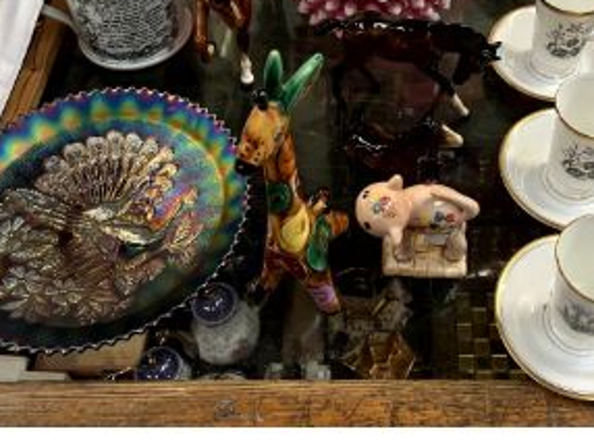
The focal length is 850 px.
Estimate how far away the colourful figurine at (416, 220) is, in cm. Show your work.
Edge pixels: (354, 209), (479, 209)
True size ≈ 9.5 cm
Size in the image = 479 - 354 = 125 px
Depth = focal length × true size / size in the image = 850 × 9.5 / 125 = 64.6 cm
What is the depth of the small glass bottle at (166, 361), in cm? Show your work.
Edge pixels: (133, 373), (192, 373)
True size ≈ 4.4 cm
Size in the image = 192 - 133 = 59 px
Depth = focal length × true size / size in the image = 850 × 4.4 / 59 = 63.4 cm
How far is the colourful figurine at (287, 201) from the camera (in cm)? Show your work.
Edge pixels: (278, 51), (316, 306)
True size ≈ 18.4 cm
Size in the image = √((316 - 278)² + (306 - 51)²) = 258 px
Depth = focal length × true size / size in the image = 850 × 18.4 / 258 = 60.6 cm
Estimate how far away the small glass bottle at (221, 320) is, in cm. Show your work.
Edge pixels: (225, 283), (225, 367)
True size ≈ 6.4 cm
Size in the image = 367 - 283 = 84 px
Depth = focal length × true size / size in the image = 850 × 6.4 / 84 = 64.8 cm
